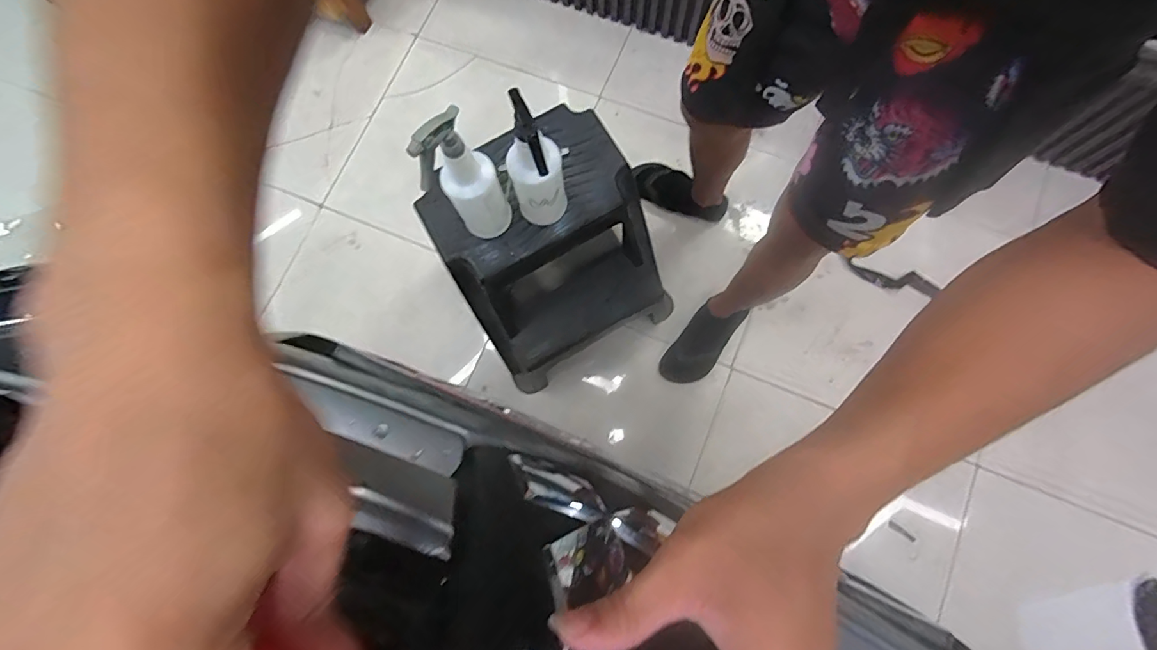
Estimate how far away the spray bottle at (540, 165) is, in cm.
76.7
